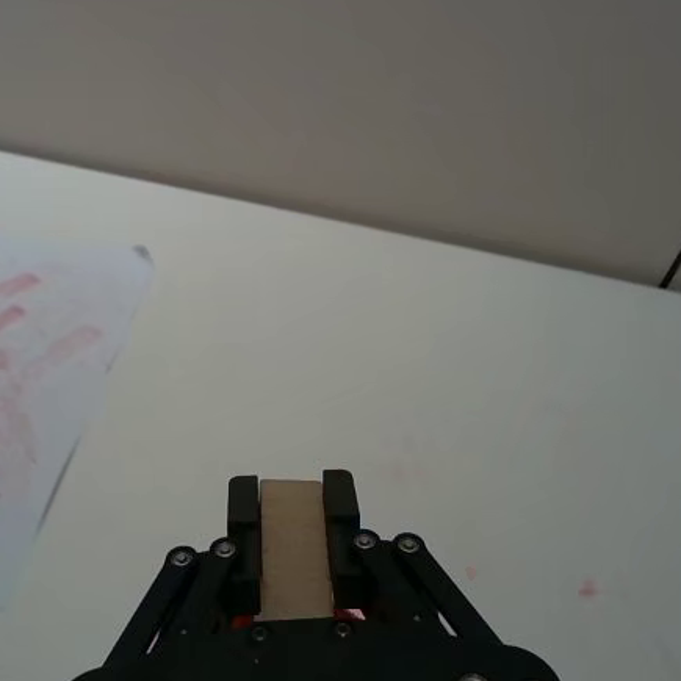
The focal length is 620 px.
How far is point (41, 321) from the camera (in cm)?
31.4
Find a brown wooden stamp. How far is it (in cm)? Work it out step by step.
Pixel: (295, 559)
Endpoints: (262, 550), (327, 550)
Apparent size = 327 - 262 = 65 px
Physical size: about 1.6 cm
Depth = focal length * physical size / apparent size = 620 * 1.6 / 65 = 15.3 cm
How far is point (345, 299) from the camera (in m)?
0.348
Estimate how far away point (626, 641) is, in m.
0.218
